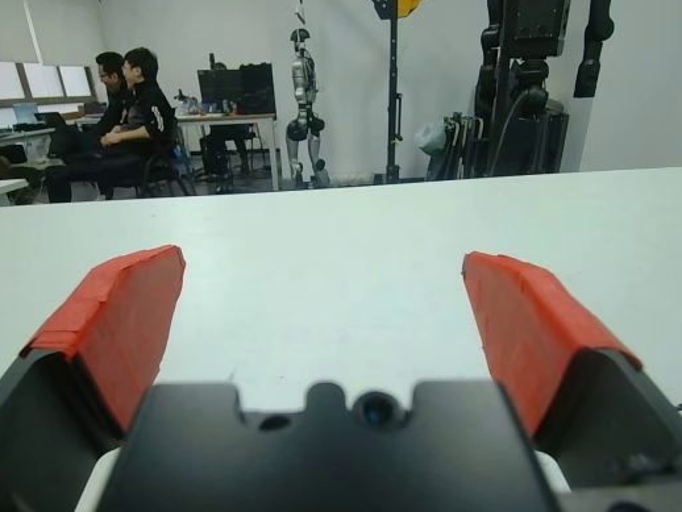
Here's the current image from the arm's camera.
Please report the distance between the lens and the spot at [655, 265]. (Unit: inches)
roughly 14.4 inches
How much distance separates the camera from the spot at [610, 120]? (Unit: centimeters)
roughly 244.7 centimeters
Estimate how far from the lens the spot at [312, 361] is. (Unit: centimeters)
roughly 23.8 centimeters
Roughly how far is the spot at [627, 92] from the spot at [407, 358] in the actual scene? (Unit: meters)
roughly 2.835 meters
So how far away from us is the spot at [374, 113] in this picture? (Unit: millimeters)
roughly 2736 millimeters
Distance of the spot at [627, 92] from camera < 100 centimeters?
no
